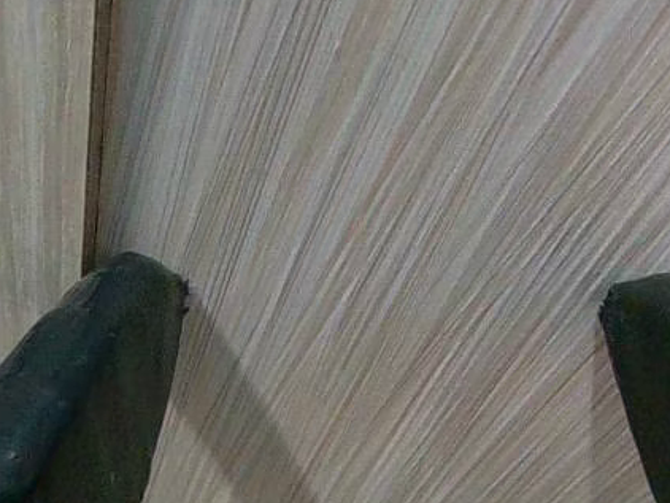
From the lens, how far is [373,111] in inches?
3.39

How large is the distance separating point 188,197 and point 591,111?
2.23 inches

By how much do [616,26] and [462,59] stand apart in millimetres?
18

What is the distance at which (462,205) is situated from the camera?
93mm

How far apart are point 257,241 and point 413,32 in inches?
1.51

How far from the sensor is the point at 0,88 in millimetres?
85

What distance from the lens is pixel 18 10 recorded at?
7.9cm

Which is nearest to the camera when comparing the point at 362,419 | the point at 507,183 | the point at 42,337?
the point at 42,337

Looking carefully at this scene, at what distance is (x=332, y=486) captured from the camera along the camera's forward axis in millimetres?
133

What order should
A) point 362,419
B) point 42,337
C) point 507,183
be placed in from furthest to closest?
point 362,419 → point 507,183 → point 42,337

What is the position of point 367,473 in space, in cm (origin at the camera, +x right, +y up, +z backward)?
(0.6, -4.4, -12.9)

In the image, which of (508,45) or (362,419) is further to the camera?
(362,419)

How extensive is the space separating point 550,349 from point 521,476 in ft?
0.10

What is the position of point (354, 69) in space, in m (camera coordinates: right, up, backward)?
(0.002, 0.023, -0.083)

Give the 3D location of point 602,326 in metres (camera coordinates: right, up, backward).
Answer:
(0.042, -0.012, -0.101)

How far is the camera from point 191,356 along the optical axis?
0.375ft

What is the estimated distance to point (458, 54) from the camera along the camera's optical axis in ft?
0.27

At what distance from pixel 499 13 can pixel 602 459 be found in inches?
3.25

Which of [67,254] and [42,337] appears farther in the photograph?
[67,254]

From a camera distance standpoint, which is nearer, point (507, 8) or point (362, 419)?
point (507, 8)

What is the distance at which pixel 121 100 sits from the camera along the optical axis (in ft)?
0.29

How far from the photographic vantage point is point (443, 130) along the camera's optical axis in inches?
3.43
